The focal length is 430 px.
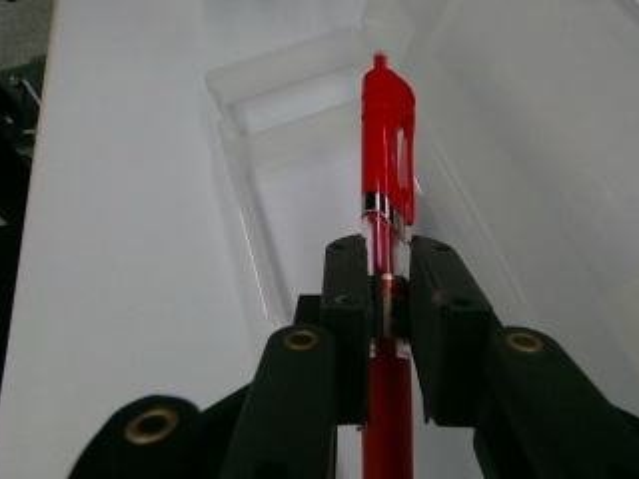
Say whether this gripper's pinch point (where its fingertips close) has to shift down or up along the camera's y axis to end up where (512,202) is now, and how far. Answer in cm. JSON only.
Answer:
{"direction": "up", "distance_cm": 2.3}

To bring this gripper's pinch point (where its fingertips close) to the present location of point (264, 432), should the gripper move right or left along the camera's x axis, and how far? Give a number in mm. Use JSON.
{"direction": "left", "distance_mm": 21}

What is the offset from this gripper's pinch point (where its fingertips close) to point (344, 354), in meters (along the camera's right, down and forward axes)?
(-0.011, 0.011, -0.039)

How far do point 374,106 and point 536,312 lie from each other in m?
0.091

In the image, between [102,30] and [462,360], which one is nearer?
[462,360]

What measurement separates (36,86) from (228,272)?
1490mm

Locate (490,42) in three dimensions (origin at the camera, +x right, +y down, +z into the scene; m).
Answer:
(0.080, -0.092, 0.199)

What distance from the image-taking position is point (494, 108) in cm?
18.2

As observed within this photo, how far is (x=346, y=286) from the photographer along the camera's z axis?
78mm

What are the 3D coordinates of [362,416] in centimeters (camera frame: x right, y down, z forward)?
(0.8, 3.1, 7.5)

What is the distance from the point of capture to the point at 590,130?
170 mm

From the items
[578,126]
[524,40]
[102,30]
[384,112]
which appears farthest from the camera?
[102,30]

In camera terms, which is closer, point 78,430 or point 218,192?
point 78,430

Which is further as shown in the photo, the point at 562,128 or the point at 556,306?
the point at 562,128

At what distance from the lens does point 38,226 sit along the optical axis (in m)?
0.192

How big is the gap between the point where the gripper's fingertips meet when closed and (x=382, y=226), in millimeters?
22

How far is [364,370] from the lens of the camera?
7.3cm

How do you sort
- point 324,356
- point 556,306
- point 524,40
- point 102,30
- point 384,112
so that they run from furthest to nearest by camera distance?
point 102,30, point 524,40, point 556,306, point 384,112, point 324,356

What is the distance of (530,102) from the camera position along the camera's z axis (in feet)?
0.593

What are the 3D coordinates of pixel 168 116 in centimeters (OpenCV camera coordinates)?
(-7.1, -5.8, 20.8)

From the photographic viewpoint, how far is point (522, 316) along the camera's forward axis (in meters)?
0.143

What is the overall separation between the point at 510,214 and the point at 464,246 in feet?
0.073

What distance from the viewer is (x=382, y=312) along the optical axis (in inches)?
3.39

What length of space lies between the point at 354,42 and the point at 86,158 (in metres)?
0.138

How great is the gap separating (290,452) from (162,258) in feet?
0.463

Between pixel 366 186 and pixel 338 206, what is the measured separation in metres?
0.076

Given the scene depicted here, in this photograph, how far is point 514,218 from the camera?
0.521 feet
